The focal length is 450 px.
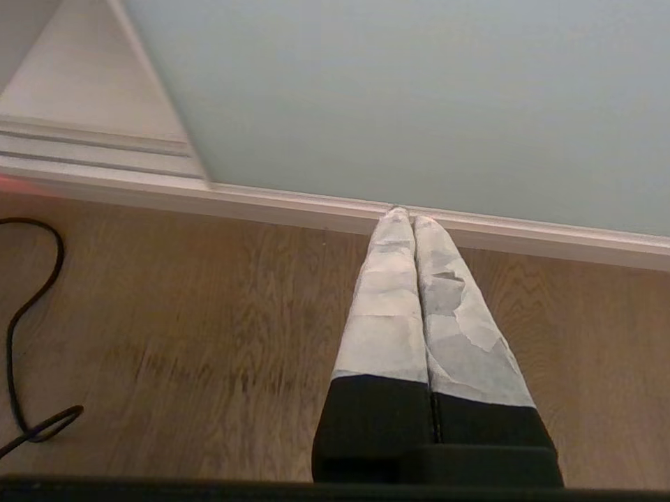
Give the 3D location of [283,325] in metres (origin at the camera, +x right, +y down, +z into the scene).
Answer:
(-0.080, 0.117, 0.715)

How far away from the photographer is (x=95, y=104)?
0.822 meters

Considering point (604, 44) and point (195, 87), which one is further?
point (195, 87)

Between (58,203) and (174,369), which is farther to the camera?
(58,203)

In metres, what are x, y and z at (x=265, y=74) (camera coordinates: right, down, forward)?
(-0.078, -0.201, 0.520)

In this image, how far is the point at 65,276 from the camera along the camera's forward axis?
30.12 inches

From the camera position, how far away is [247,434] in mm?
648

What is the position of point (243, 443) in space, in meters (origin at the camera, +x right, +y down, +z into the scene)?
(-0.128, 0.272, 0.643)

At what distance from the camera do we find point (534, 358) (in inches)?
26.77

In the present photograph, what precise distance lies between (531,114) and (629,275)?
418 mm

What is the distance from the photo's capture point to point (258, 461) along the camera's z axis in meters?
0.632

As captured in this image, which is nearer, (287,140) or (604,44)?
(604,44)

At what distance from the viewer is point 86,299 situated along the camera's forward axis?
0.746 m

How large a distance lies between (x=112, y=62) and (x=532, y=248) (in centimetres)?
82.9

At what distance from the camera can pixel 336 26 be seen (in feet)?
1.466

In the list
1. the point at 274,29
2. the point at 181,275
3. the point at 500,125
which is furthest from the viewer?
the point at 181,275

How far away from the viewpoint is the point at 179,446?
2.117 ft

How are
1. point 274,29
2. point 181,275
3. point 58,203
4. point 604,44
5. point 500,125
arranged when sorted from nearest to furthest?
point 604,44 → point 274,29 → point 500,125 → point 181,275 → point 58,203

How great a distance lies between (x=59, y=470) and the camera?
634mm

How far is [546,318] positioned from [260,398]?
46.4 centimetres

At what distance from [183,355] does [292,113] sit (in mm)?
396

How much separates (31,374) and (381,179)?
593mm

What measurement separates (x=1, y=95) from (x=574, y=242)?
1.017 m
